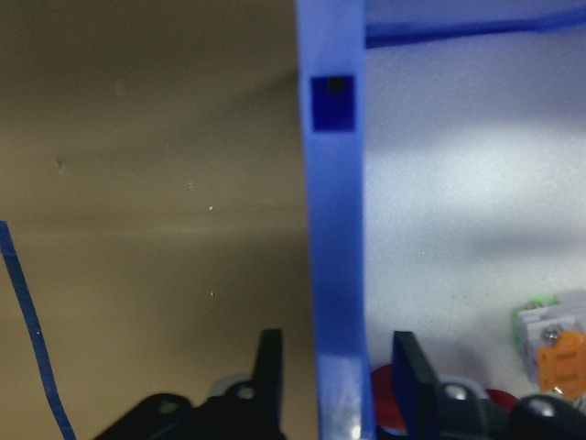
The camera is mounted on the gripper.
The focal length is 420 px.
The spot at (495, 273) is 0.019 m above the table.
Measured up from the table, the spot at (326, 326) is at 0.136 m.
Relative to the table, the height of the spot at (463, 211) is 0.018 m.
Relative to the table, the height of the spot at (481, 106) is 0.016 m.
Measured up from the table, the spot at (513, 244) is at 0.019 m.
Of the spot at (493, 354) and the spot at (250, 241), the spot at (493, 354) is higher.
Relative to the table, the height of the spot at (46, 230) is 0.000 m.
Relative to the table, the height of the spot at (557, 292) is 0.020 m.
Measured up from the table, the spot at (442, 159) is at 0.017 m.
